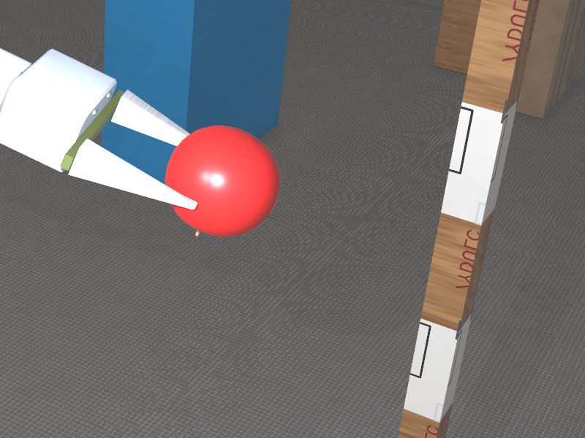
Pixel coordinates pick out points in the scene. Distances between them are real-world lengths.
**How far from the spot at x=2, y=109 is the spot at x=517, y=13?**
My estimate is 60cm.

**How far from the spot at x=519, y=153 is the spot at x=331, y=169?**
My estimate is 56cm.

**How far from the spot at x=289, y=206 is the spot at x=531, y=325?**
My estimate is 66cm.

**What's farther from the viewpoint: the spot at x=531, y=325 or the spot at x=519, y=153?**
Looks like the spot at x=519, y=153.

